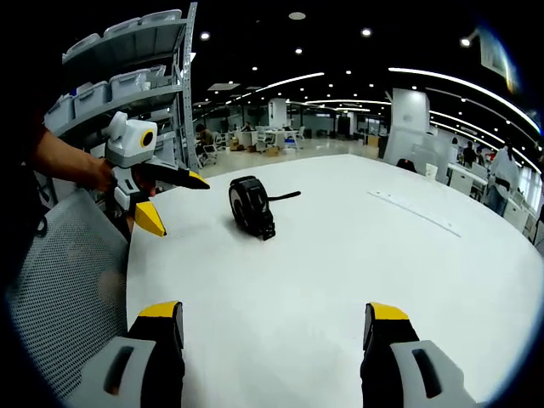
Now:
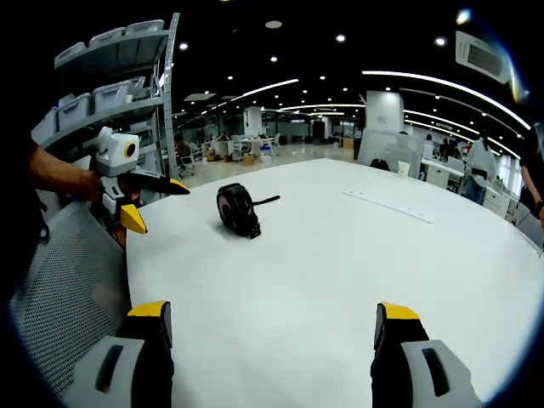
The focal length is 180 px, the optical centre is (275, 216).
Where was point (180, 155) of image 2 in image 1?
[203, 143]
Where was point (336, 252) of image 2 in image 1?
[356, 264]
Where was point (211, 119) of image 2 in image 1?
[235, 109]
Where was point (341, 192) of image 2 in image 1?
[365, 192]
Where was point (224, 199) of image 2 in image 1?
[236, 193]
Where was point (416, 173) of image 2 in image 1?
[443, 178]
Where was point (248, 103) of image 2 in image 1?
[273, 94]
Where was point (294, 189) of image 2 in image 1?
[315, 185]
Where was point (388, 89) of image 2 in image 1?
[414, 88]
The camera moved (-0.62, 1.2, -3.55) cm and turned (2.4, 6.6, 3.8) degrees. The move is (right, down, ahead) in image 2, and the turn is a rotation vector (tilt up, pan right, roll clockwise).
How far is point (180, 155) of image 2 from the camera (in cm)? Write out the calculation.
Match in image 1: (203, 143)
Lens distortion: too large to triangulate
Depth: about 438.5 cm
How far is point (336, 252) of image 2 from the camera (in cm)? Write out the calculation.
Match in image 1: (356, 264)
Lens distortion: too large to triangulate
Depth: about 27.5 cm
